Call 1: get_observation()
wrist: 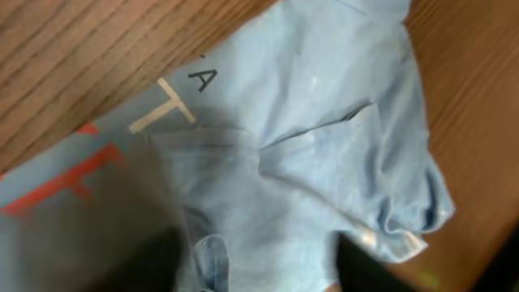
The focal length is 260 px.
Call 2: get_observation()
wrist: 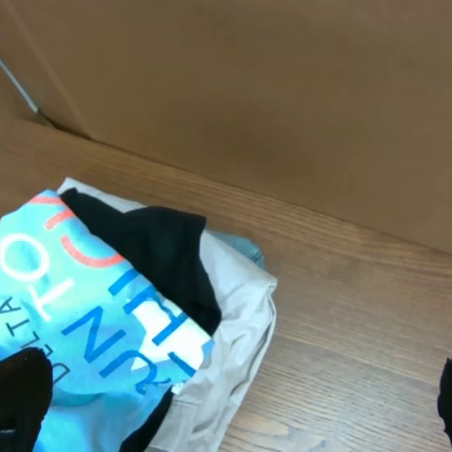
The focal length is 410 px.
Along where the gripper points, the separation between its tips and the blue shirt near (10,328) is 15.0 centimetres.
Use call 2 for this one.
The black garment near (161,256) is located 30.0 centimetres from the end effector's fingertips.
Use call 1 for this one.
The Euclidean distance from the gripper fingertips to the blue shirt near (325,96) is 11.0 centimetres.
